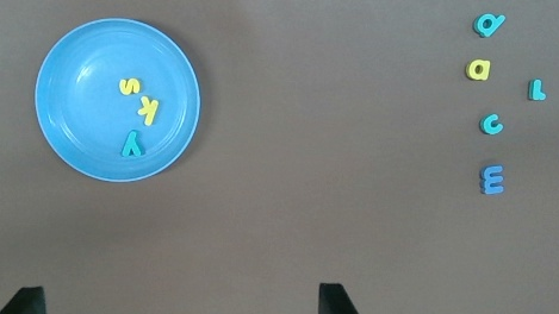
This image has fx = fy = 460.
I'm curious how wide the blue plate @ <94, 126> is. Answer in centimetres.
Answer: Approximately 19.7 centimetres
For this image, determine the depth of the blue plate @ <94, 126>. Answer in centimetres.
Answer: Approximately 57.7 centimetres
